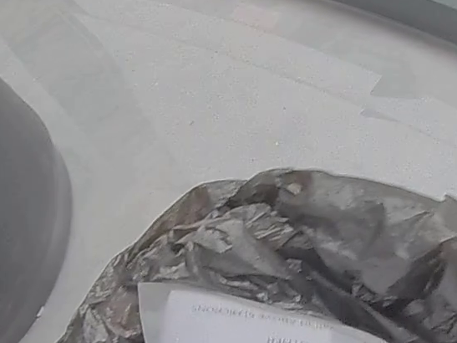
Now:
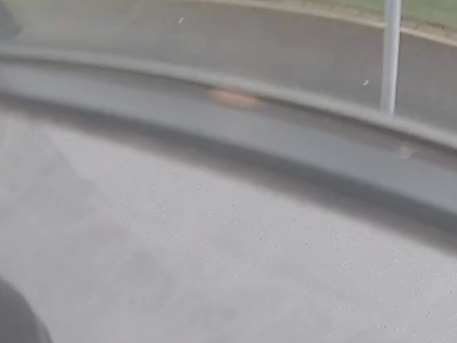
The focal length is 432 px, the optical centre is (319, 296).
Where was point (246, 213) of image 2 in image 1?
[307, 37]
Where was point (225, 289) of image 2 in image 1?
[280, 113]
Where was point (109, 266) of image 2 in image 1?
[139, 90]
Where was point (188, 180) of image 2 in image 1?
[238, 4]
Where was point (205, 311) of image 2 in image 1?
[255, 136]
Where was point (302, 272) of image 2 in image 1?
[371, 100]
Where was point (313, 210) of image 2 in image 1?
[385, 39]
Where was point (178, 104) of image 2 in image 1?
out of view
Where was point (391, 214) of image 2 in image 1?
out of view
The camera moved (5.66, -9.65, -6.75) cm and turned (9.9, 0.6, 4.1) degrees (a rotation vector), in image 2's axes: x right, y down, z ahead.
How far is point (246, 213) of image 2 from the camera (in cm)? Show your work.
Match in image 1: (307, 37)
Lens distortion: too large to triangulate
Depth by eye ≈ 53.8 cm
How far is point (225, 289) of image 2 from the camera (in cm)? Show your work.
Match in image 1: (280, 113)
Lens distortion: too large to triangulate
Depth by eye ≈ 50.3 cm
